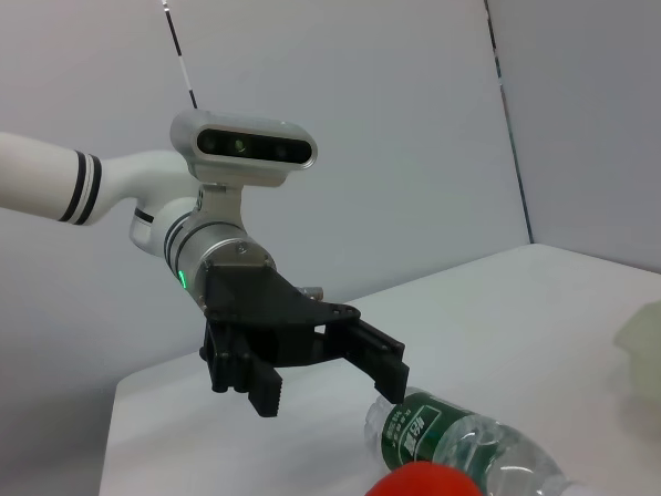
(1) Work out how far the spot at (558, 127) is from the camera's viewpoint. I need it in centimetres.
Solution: Roughly 81.6 centimetres.
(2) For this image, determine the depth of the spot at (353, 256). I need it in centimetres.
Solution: Roughly 90.3 centimetres.
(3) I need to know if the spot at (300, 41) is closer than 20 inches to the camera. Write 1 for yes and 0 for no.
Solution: 0
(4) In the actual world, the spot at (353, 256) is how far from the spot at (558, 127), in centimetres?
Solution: Roughly 30.3 centimetres.
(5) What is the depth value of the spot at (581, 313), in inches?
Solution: Roughly 26.5 inches.
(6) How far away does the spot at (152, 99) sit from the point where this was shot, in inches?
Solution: Roughly 31.7 inches.
